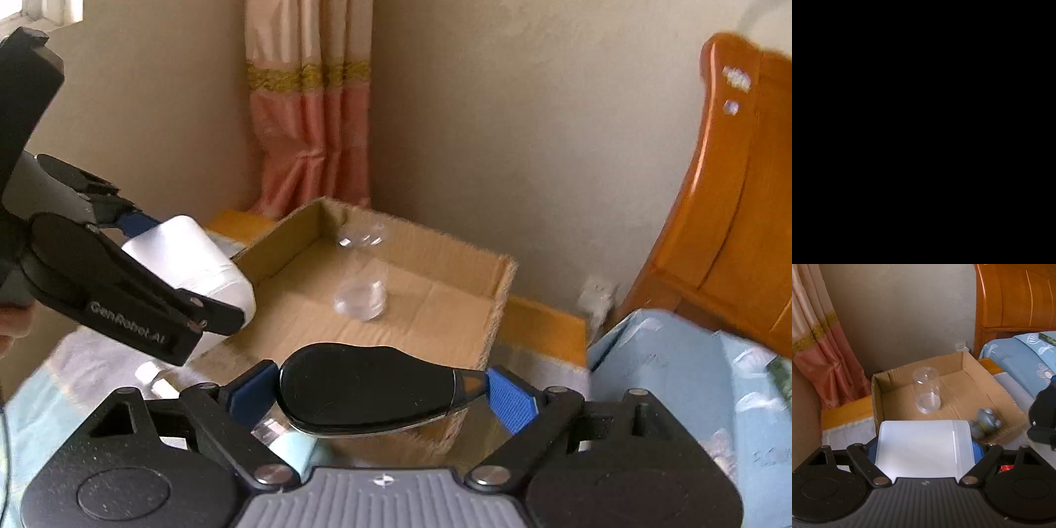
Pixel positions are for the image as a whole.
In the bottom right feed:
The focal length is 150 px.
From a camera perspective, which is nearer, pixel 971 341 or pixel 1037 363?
pixel 1037 363

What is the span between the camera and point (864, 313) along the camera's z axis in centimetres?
66.0

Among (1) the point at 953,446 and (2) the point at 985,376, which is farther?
(2) the point at 985,376

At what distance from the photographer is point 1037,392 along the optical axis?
46.7 cm

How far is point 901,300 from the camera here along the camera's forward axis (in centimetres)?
66.3

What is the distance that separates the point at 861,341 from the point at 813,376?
1.193 feet

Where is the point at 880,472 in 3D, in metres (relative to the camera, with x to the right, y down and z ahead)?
(-0.021, 0.037, 0.064)

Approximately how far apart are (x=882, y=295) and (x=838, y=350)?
0.362 meters

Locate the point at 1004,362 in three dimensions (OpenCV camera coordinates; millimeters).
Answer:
(365, -154, 604)

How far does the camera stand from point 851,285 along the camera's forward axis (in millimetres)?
527

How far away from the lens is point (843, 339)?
551 millimetres

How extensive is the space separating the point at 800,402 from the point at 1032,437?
0.677m

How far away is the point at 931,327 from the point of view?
81.2cm

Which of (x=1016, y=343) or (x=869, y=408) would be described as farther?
(x=1016, y=343)

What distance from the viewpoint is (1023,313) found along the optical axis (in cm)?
63.7

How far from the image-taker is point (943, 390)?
0.371 m

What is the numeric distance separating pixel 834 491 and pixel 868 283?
0.813m
